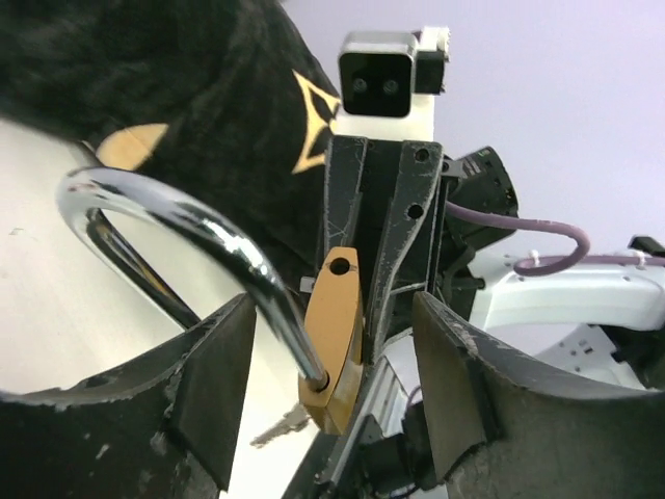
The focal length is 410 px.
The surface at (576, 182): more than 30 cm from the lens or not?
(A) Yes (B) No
A
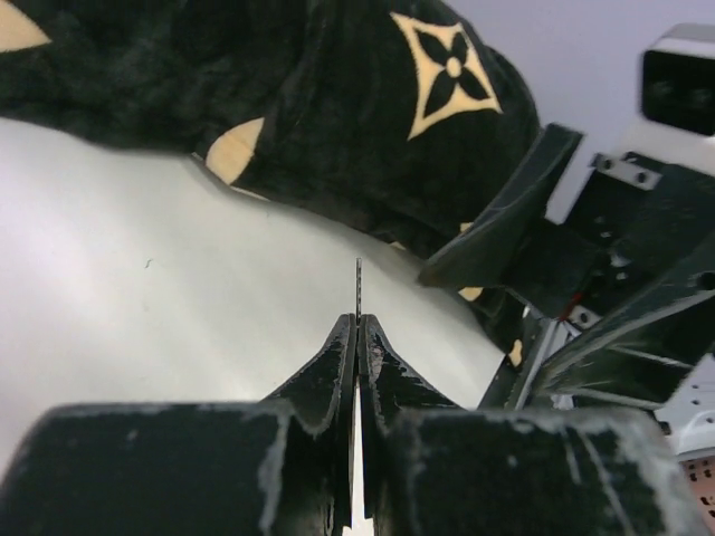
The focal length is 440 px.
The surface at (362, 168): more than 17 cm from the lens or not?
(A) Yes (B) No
A
